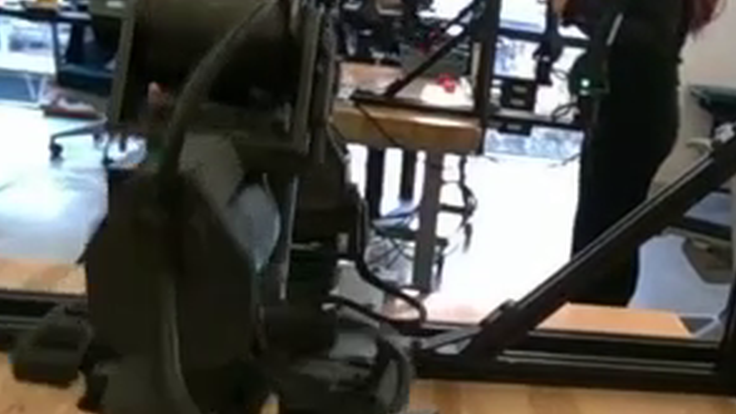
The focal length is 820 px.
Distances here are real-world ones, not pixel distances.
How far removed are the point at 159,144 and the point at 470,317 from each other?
0.42 m

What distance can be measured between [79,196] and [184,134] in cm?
363.8

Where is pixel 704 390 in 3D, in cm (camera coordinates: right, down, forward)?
(28.1, 15.3, 63.5)

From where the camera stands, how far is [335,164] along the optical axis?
1.868ft

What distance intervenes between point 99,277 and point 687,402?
19.09 inches

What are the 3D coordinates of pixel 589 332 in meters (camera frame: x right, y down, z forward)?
(0.194, 0.110, 0.690)

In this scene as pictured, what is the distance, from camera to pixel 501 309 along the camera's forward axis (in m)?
0.65

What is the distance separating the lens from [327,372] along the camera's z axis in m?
0.43

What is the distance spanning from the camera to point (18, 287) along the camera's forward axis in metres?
0.74

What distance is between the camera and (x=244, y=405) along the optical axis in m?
0.35

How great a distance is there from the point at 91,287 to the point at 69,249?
3.02 m

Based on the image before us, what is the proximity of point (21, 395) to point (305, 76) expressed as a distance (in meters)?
0.36

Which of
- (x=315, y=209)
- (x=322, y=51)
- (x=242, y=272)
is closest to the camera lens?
(x=242, y=272)

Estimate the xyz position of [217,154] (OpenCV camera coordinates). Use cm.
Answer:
(-5.4, -1.8, 32.5)

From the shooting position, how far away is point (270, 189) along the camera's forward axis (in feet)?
1.15

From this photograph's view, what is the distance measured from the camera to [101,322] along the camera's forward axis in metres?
0.32

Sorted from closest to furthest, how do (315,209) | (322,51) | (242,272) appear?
(242,272) < (322,51) < (315,209)

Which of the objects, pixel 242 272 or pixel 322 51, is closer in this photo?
pixel 242 272

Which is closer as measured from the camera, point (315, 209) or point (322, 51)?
point (322, 51)

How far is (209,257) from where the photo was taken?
1.011 ft

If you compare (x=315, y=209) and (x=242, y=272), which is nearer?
(x=242, y=272)

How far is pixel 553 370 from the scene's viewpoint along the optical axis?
0.64 m

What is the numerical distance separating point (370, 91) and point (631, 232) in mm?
1537
